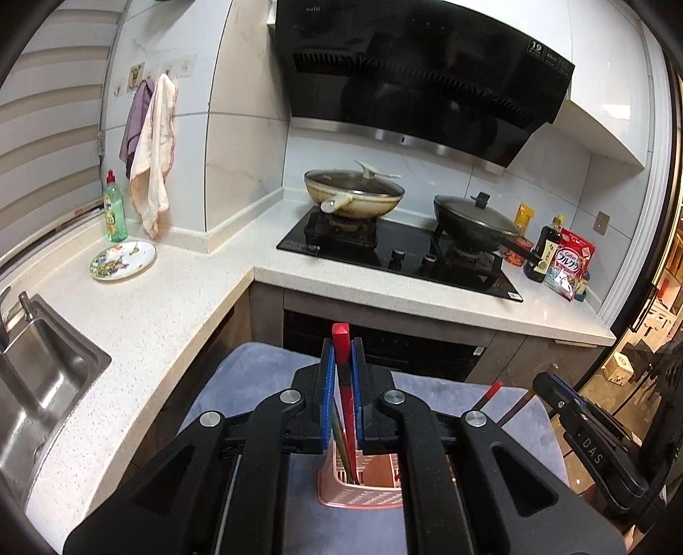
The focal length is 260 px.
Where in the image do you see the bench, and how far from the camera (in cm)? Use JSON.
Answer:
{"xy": [150, 308], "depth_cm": 41.5}

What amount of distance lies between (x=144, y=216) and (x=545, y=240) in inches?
52.52

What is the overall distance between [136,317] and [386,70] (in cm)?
93.0

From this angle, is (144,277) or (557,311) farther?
(557,311)

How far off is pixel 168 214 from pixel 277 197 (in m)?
0.53

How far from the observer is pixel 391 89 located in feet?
2.34

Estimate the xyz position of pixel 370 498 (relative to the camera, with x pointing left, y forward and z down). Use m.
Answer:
(-0.032, 0.215, 0.249)

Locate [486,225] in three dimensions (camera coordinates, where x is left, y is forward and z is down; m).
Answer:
(-0.412, 0.663, -0.147)

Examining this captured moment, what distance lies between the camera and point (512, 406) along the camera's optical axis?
0.42 metres

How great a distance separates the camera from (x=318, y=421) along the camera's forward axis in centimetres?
7.1

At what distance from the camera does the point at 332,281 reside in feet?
2.01

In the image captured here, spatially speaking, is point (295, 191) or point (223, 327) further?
point (295, 191)

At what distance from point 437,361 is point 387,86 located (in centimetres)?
90.2

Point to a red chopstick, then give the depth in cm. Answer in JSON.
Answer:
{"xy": [342, 342], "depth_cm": 11.0}

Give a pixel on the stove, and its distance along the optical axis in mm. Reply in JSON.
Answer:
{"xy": [397, 252], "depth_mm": 714}

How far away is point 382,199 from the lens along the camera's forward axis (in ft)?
2.36

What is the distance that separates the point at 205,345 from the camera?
442 mm

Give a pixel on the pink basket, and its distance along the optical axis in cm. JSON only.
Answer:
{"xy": [361, 487], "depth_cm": 17.6}

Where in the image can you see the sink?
(39, 384)

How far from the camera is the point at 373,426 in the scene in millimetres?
70

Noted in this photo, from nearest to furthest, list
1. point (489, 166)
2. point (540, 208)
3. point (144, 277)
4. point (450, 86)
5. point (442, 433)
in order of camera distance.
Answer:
1. point (442, 433)
2. point (144, 277)
3. point (450, 86)
4. point (489, 166)
5. point (540, 208)

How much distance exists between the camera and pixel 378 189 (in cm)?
73.9
